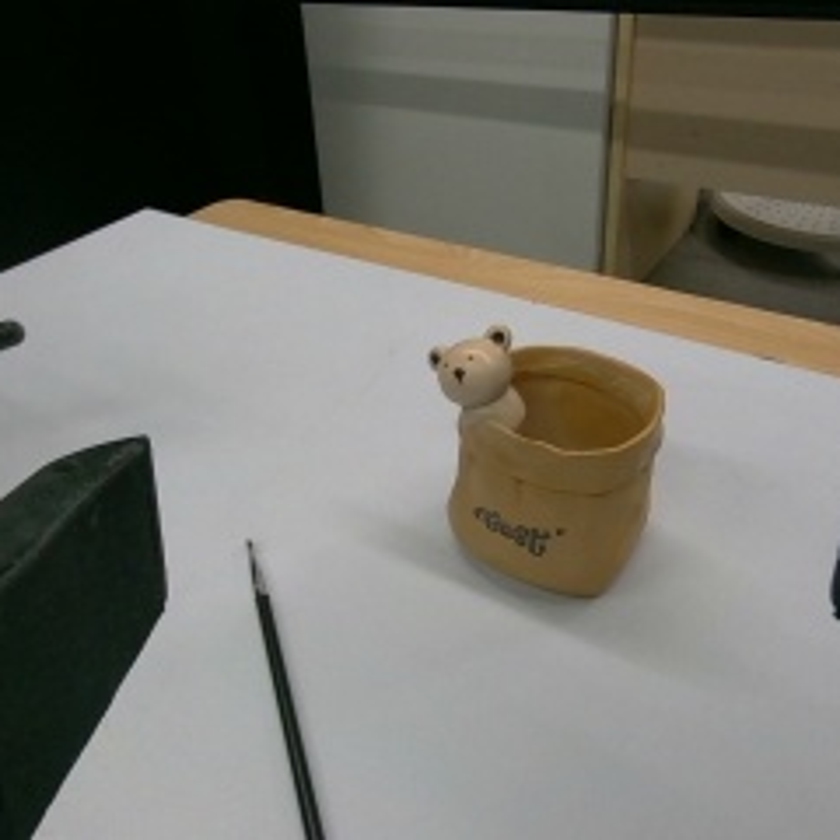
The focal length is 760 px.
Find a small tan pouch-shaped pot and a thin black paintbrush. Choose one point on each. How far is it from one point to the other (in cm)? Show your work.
Small tan pouch-shaped pot: at (551, 495), depth: about 27.7 cm
Thin black paintbrush: at (257, 575), depth: about 32.5 cm
Offset across the image: about 12.4 cm
Depth offset = 32.5 - 27.7 = 4.8 cm
Total distance = sqrt(offset across the image^2 + depth offset^2) = sqrt(12.4^2 + 4.8^2) = 13.3 cm
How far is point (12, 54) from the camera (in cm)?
116.2
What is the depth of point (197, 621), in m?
0.310
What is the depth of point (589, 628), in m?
0.295
